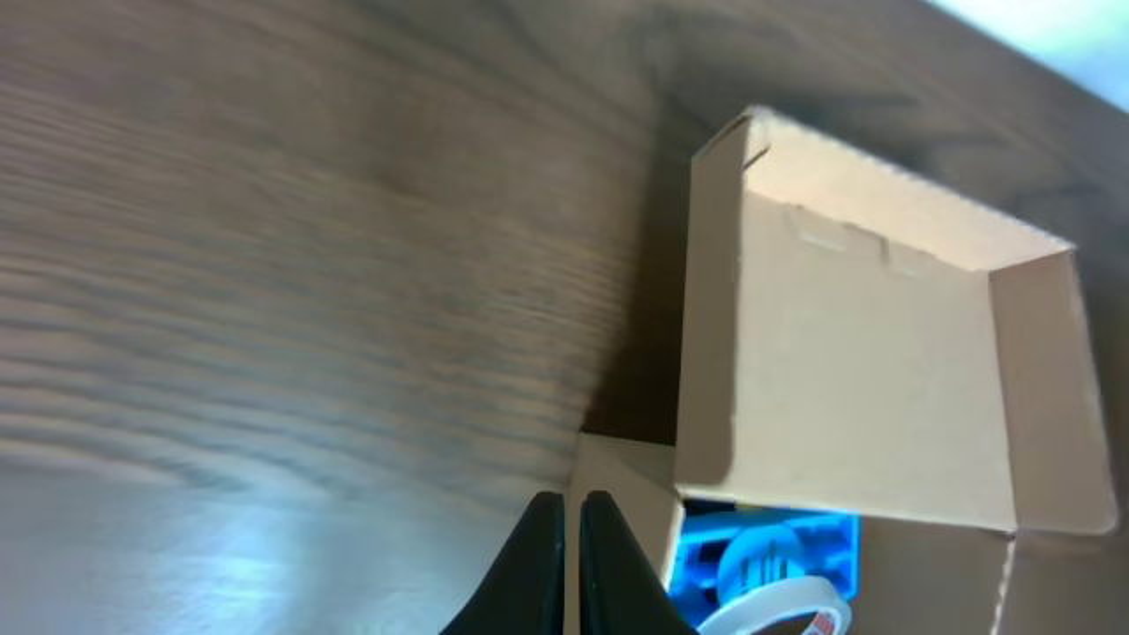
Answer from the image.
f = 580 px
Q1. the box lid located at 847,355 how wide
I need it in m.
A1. approx. 0.144 m

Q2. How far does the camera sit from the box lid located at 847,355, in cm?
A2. approx. 24.6 cm

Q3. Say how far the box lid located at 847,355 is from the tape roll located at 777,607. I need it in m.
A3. approx. 0.121 m

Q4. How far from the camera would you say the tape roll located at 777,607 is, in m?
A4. approx. 0.262 m

